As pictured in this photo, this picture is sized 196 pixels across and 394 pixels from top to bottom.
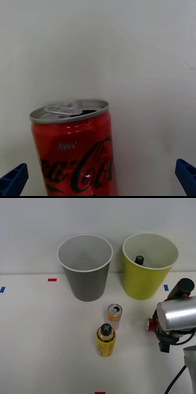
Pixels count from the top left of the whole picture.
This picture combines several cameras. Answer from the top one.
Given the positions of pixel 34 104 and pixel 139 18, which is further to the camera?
pixel 34 104

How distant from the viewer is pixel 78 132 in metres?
0.11

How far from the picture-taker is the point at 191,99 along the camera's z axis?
0.447 feet

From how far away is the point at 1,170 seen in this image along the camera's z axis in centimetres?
20.2

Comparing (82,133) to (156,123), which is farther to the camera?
(156,123)

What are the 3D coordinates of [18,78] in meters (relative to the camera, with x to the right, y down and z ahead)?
(-0.068, -0.016, 0.173)

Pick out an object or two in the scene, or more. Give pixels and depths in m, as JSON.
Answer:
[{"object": "small red metal can", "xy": [80, 183], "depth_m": 0.115}]

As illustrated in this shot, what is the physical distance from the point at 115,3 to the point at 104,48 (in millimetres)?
31

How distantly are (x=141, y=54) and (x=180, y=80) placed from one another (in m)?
0.03

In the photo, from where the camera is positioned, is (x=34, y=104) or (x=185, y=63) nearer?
(x=185, y=63)

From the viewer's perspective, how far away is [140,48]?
0.14m

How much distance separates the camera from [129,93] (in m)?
0.15

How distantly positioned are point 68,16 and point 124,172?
0.423 feet

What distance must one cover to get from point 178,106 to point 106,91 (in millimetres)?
53

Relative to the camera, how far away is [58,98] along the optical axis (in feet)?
0.54

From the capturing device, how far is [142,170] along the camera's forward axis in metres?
0.16

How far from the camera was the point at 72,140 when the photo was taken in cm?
11.1

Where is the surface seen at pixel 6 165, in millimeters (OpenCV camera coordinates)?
(-91, 68, 198)
